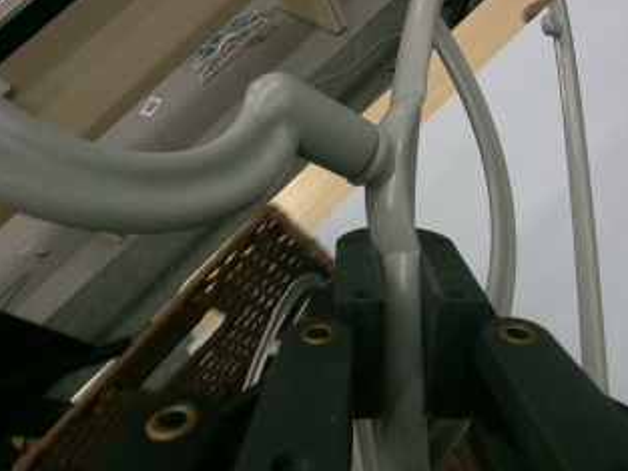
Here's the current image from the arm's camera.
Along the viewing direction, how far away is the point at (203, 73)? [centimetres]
196.5
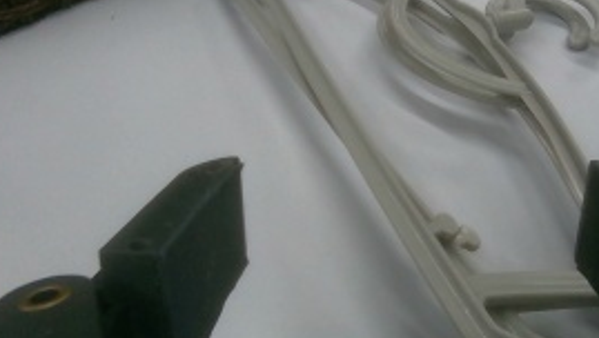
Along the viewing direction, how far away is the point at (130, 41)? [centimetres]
32.5
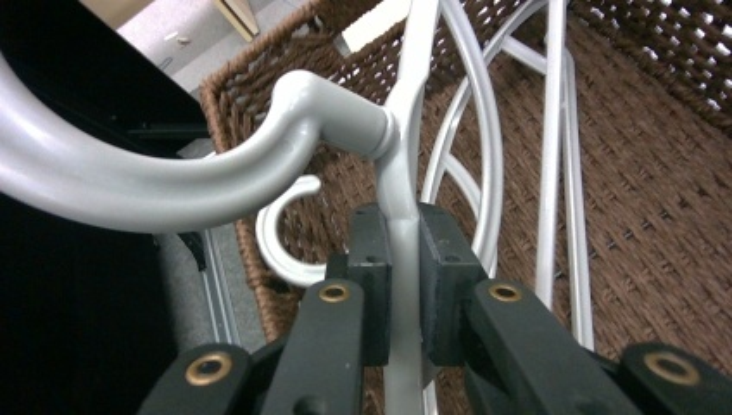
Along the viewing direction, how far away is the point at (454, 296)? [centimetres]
7.9
